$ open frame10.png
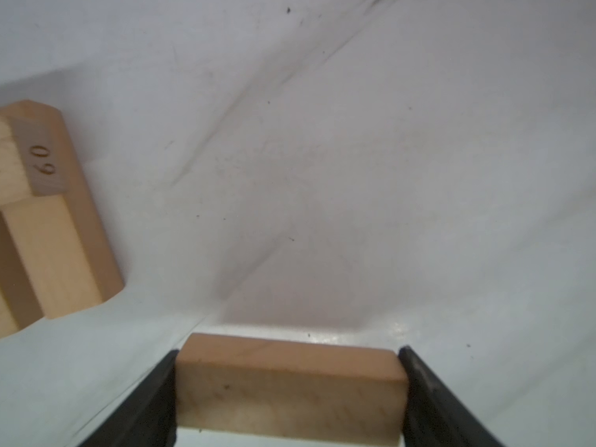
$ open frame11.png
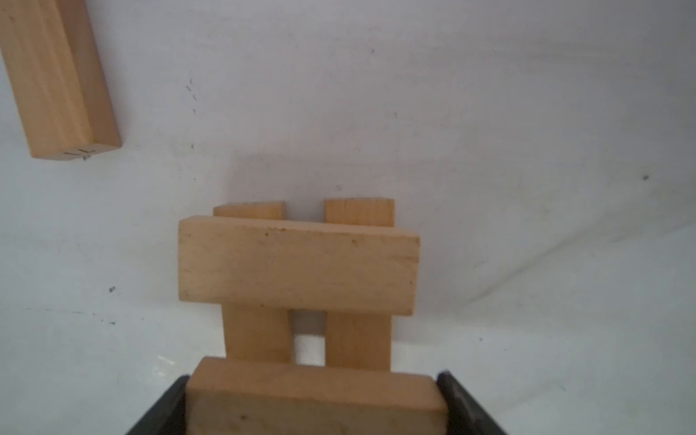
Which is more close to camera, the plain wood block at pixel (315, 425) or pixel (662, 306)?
The plain wood block at pixel (315, 425).
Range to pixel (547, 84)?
12.3 cm.
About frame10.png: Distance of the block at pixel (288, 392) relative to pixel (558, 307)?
12.7 cm.
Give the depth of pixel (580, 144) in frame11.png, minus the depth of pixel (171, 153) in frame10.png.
2.1 cm.
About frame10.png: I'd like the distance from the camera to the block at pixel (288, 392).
8.7 cm.
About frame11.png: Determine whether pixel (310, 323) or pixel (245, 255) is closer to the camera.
Pixel (245, 255).
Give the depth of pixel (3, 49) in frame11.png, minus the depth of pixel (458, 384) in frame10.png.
-4.3 cm.
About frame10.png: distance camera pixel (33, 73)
9.8 cm.
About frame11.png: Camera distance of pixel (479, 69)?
11.9 cm.
